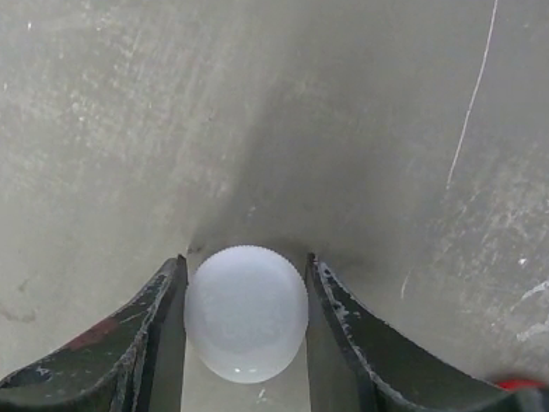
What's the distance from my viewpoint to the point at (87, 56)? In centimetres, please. 15.0 centimetres.
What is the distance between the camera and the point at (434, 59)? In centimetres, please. 13.5 centimetres.
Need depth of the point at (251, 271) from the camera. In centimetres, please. 13.6 centimetres.
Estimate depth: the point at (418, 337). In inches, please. 5.9 inches.
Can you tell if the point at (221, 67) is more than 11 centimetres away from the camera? Yep.
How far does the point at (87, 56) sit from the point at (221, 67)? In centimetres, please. 3.9 centimetres.
